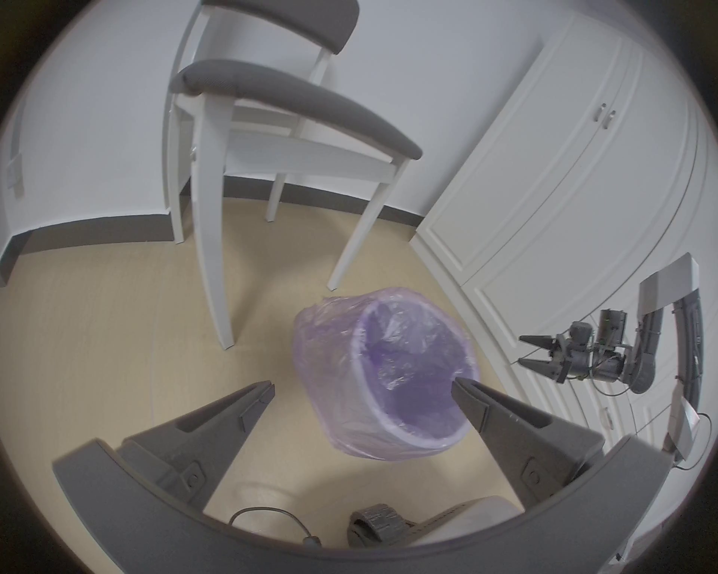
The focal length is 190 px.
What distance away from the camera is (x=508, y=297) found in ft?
2.115

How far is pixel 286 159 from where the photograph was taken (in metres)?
0.168

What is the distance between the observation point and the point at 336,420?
0.642ft

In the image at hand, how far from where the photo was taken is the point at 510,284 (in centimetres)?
63.4

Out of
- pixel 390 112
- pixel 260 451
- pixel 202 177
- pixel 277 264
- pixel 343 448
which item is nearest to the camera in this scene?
pixel 202 177

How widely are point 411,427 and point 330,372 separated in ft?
0.361

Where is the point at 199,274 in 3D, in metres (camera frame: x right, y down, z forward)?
(-0.412, -0.037, 0.415)

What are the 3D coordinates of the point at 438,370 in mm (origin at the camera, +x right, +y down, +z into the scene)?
(149, 152, 329)

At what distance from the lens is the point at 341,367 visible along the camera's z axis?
8.23 inches

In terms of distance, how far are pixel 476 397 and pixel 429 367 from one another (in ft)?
1.045

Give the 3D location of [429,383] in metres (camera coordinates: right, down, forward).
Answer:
(0.131, 0.176, 0.322)

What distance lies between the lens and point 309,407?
0.352 meters

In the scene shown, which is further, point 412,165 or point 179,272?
point 412,165

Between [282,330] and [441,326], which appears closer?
[441,326]

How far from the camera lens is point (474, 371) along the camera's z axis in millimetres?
277

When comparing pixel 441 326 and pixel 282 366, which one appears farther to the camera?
pixel 282 366

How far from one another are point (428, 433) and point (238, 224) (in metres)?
0.748

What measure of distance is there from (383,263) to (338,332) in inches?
23.85

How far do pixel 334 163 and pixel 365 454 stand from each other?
37.6 centimetres

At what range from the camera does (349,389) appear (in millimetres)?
193

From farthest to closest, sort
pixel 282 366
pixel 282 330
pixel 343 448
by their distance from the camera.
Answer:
pixel 282 330, pixel 282 366, pixel 343 448

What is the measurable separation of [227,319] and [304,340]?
5.67 inches

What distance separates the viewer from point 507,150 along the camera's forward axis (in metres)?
0.556
